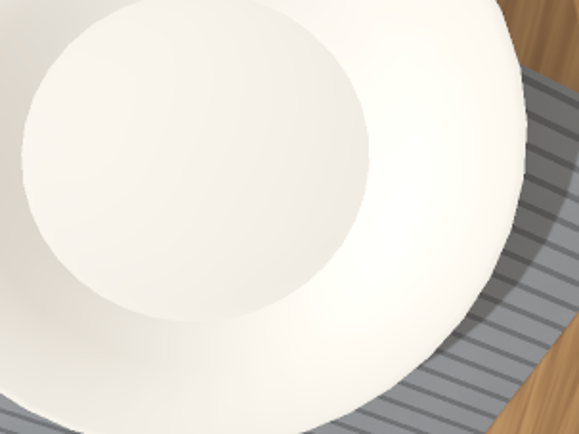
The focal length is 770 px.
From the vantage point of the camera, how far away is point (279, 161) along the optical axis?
9.63 inches

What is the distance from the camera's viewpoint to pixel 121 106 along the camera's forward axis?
0.230 m

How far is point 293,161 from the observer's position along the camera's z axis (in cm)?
24.5

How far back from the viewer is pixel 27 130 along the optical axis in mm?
229

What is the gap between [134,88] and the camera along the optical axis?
22.9 centimetres

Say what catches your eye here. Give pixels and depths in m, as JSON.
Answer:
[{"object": "plate", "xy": [193, 134], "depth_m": 0.237}]

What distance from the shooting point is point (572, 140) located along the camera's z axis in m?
0.260

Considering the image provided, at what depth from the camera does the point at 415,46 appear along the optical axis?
227 mm
